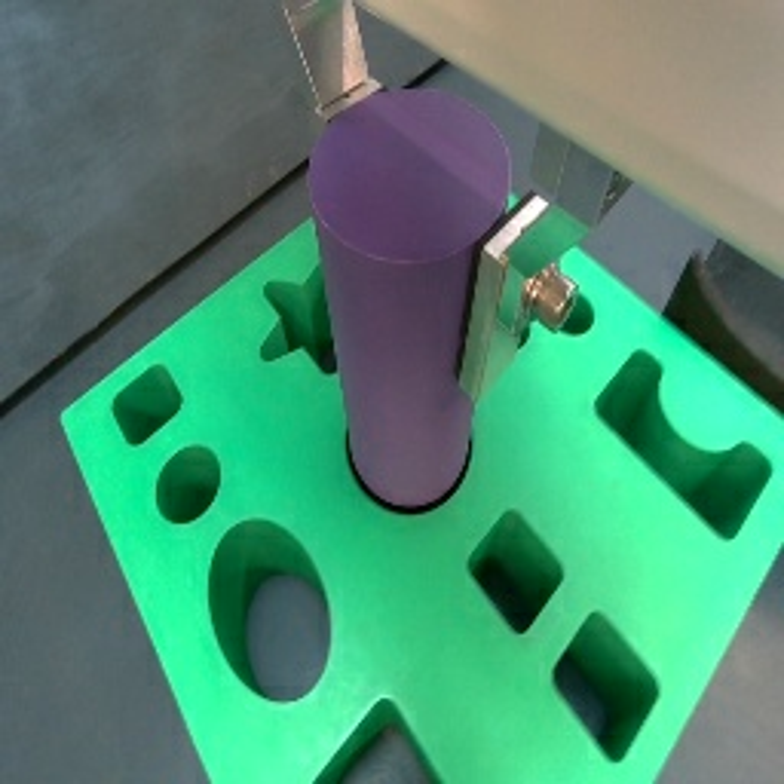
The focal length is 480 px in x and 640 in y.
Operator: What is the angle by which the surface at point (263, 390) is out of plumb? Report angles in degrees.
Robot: Around 90 deg
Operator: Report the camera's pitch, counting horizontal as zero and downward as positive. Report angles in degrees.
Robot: Around 56 deg
